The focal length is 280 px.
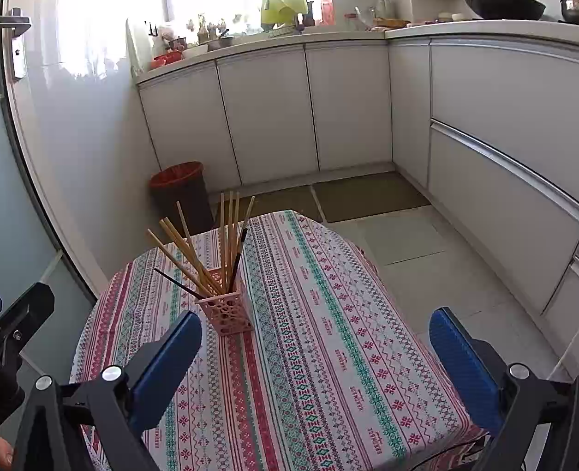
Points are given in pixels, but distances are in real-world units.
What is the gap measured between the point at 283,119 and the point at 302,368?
115.1cm

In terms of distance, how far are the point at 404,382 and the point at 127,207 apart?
1.06 metres

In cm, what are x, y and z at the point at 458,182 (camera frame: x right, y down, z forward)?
(58.9, -18.9, 85.8)

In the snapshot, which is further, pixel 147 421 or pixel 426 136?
pixel 426 136

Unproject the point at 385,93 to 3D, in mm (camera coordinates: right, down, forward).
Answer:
(463, -702, 1223)

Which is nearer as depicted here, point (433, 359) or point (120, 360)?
point (433, 359)

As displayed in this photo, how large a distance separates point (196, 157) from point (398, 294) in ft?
3.65

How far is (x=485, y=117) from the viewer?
62.3 cm

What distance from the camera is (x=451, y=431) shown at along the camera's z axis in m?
0.27

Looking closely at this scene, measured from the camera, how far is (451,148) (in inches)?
33.52

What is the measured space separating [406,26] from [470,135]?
0.89 m

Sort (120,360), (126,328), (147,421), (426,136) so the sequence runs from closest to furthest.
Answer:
(147,421) < (120,360) < (126,328) < (426,136)

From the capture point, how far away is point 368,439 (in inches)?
11.48

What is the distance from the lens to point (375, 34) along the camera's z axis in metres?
1.04

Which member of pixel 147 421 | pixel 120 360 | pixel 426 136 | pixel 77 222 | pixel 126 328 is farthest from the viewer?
pixel 426 136

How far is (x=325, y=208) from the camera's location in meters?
1.30

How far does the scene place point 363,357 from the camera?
40.2cm

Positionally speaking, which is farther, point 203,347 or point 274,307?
point 274,307

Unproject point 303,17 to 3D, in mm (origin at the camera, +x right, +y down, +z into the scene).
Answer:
(50, -1360, 1394)

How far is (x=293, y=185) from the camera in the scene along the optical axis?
1491mm

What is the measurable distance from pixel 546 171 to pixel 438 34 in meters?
0.59

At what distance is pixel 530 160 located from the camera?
48.9 cm

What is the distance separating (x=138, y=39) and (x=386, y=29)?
1223mm
